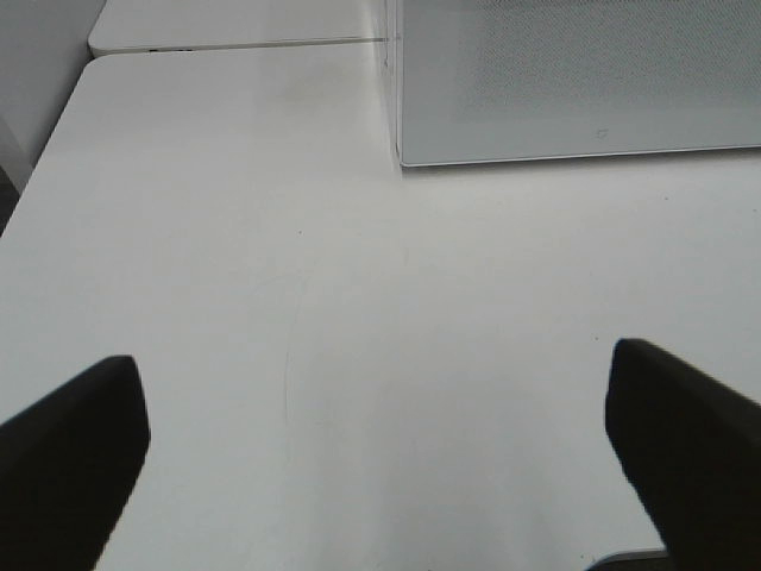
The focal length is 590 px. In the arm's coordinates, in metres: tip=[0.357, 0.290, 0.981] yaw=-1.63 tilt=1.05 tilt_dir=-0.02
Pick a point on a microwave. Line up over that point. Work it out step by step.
Microwave: pixel (571, 83)
Where the gripper would land: below the picture
Offset right in the picture ≈ 0.151 m
Offset up in the picture ≈ 0.361 m
Picture right, in the arm's axes = (cos(yaw), sin(yaw)) = (cos(-1.63), sin(-1.63)) = (-0.059, -0.998)
Picture up, in the arm's axes = (-sin(yaw), cos(yaw)) = (0.998, -0.059)
Move = offset right * picture right + offset up * picture up = 0.151 * (-0.059, -0.998) + 0.361 * (0.998, -0.059) = (0.351, -0.172) m
Target = tip + move = (0.357, 0.290) + (0.351, -0.172) = (0.708, 0.118) m
Distance to move = sqrt(0.351^2 + (-0.172)^2) = 0.391 m
Lined up before moving (within 0.02 m)? 0.391 >= 0.02, so no
